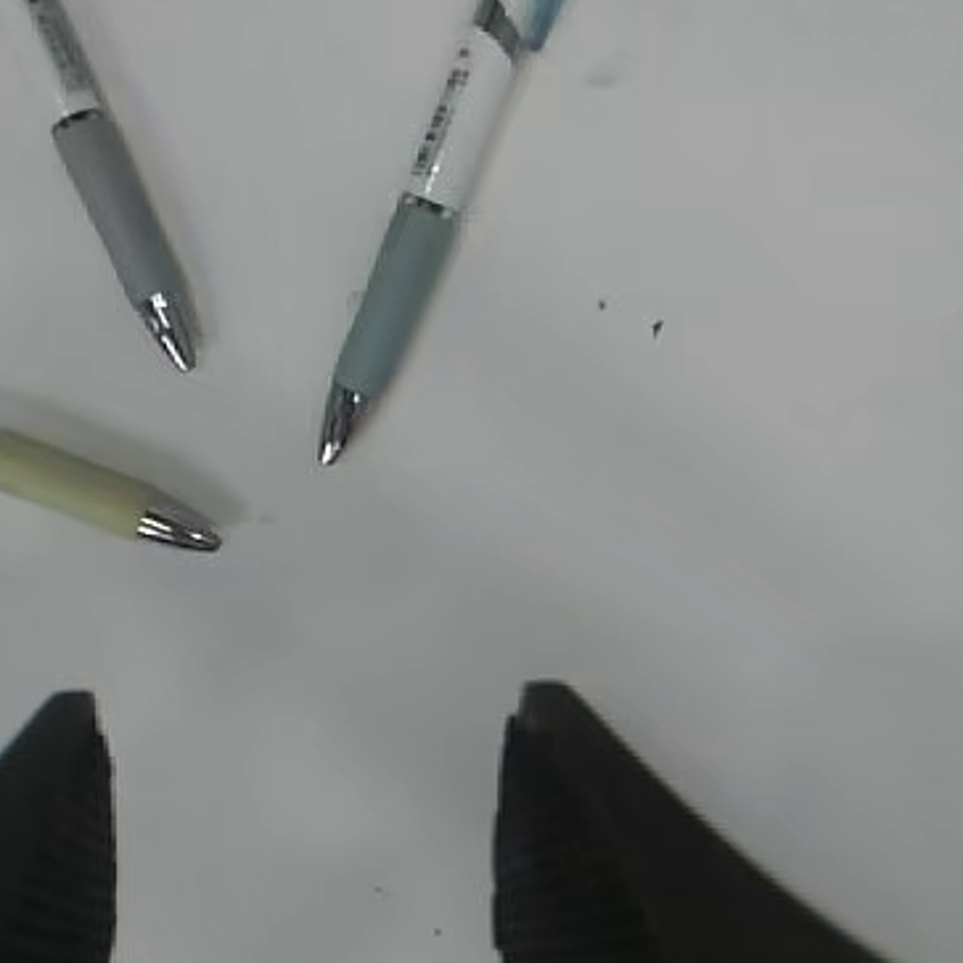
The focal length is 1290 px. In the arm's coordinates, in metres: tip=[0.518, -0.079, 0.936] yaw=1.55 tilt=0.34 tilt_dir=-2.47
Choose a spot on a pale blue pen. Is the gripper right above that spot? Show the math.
Pale blue pen: pixel (477, 91)
Where the gripper would land: (442, 457)
Offset right in the picture ~ 0.006 m
Offset up in the picture ~ 0.071 m
Picture right, in the arm's axes = (cos(yaw), sin(yaw)) = (cos(1.55), sin(1.55)) = (0.021, 1.000)
Picture up, in the arm's axes = (-sin(yaw), cos(yaw)) = (-1.000, 0.021)
Move = offset right * picture right + offset up * picture up = 0.006 * (0.021, 1.000) + 0.071 * (-1.000, 0.021) = (-0.071, 0.007) m
New position = tip + move = (0.518, -0.079) + (-0.071, 0.007) = (0.447, -0.072) m
Length of the move = sqrt((-0.071)**2 + 0.007**2) = 0.071 m
Lined up (within 0.02 m)? 0.071 >= 0.02, so no
